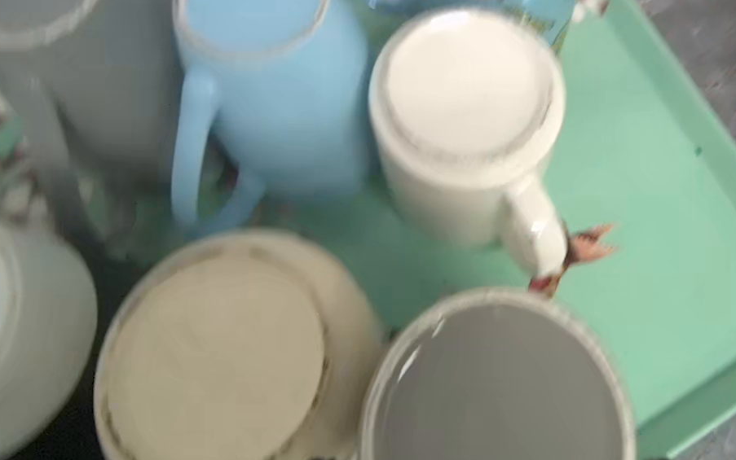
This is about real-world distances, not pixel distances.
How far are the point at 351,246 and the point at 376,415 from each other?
0.462 feet

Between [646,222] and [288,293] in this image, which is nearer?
[288,293]

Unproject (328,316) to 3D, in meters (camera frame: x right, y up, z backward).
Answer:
(-0.011, -0.025, -0.187)

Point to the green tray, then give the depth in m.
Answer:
(689, 197), 0.272 m

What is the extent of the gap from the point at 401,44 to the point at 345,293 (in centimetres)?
10.1

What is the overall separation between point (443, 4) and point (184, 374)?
18.6 cm

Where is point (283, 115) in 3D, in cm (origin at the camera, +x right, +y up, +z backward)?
(-3.2, 4.5, -23.3)

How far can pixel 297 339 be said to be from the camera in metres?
0.185

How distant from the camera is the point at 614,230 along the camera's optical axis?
0.273 m

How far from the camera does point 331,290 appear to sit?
7.56 inches

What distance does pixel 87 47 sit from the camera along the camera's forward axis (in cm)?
23.1

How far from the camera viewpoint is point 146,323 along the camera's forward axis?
193 mm

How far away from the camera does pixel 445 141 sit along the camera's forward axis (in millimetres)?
214

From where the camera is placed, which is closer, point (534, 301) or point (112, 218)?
point (534, 301)

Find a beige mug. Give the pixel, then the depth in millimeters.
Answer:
[222, 366], 186 millimeters

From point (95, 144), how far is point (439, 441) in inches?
7.44

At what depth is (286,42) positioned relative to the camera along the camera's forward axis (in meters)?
0.209

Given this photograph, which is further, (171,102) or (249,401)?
(171,102)

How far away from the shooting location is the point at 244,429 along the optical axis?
0.590 ft
